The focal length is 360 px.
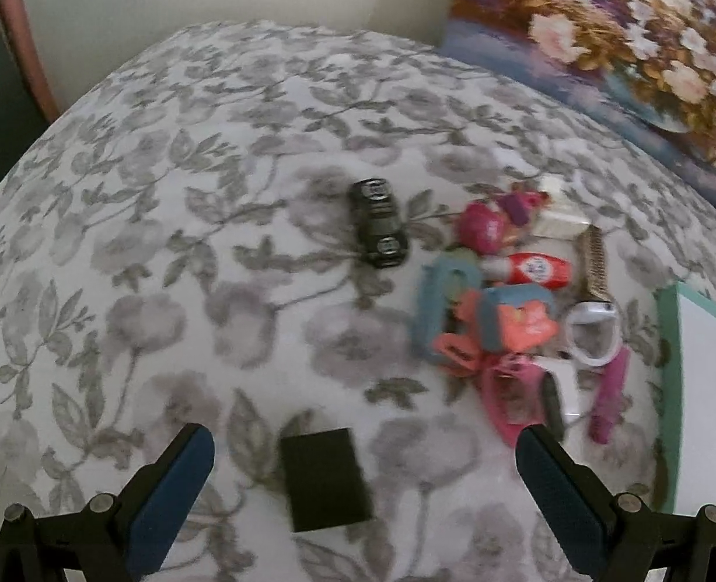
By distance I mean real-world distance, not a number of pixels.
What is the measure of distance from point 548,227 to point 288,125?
0.846 ft

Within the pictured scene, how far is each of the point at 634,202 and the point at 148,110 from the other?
588 millimetres

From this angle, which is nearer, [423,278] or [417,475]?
[417,475]

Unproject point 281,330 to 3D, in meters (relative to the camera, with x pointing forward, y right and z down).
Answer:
(0.225, -0.049, 0.025)

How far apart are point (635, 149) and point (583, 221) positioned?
29.7 cm

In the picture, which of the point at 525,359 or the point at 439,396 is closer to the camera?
the point at 525,359

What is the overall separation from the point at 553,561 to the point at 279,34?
0.700 m

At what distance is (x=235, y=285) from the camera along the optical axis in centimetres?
23.8

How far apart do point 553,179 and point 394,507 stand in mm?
287

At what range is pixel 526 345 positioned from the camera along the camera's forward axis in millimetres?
197

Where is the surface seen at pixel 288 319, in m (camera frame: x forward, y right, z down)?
(0.229, -0.045, 0.018)

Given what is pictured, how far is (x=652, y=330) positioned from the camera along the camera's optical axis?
0.800 ft

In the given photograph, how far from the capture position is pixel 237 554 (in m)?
0.156

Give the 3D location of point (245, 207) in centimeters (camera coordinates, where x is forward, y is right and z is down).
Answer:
(27.1, -8.9, -6.7)

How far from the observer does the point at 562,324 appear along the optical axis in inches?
8.82

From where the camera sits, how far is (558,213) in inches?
9.99

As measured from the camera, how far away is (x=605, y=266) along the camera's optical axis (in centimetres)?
25.3

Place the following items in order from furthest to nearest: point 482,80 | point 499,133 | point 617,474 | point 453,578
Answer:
1. point 482,80
2. point 499,133
3. point 617,474
4. point 453,578

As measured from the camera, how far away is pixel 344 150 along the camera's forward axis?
0.303 m

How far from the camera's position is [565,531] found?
0.066 metres

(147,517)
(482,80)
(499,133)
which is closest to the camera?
(147,517)

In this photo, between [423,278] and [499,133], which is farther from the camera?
[499,133]

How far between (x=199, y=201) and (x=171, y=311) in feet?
0.332
